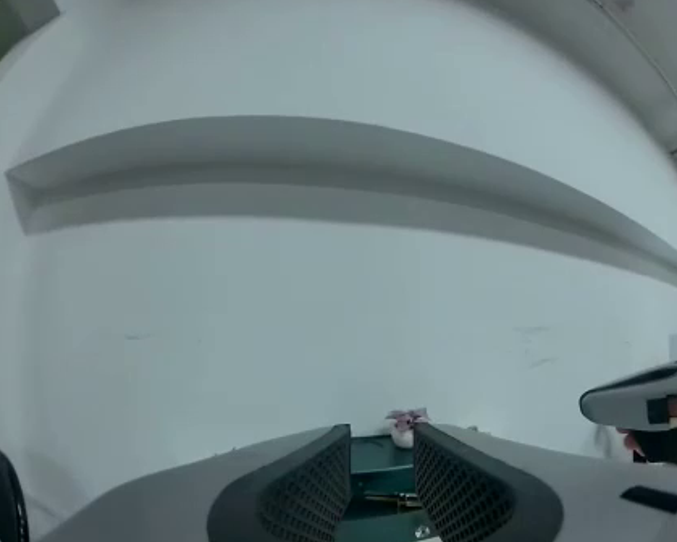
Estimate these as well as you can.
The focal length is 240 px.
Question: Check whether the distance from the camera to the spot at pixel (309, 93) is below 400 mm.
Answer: no

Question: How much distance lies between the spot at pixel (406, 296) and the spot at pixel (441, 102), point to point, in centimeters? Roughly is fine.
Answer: 51 cm

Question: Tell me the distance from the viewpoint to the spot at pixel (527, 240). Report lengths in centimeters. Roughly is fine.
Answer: 64 cm

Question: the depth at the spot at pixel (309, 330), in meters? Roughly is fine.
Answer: 0.52 m

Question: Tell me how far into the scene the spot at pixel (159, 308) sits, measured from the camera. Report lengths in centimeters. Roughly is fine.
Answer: 51 cm

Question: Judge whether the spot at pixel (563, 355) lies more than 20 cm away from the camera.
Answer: yes

